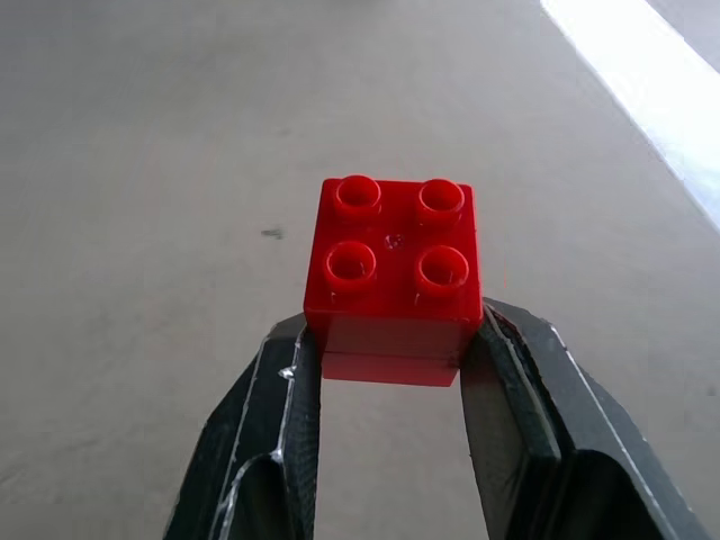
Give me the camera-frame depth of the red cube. 8.1 cm.
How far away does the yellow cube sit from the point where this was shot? Yellow cube not visible.
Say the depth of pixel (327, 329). 8.2 cm.
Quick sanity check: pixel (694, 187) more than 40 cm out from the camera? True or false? False.
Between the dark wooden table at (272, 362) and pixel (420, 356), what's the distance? No dark wooden table visible.
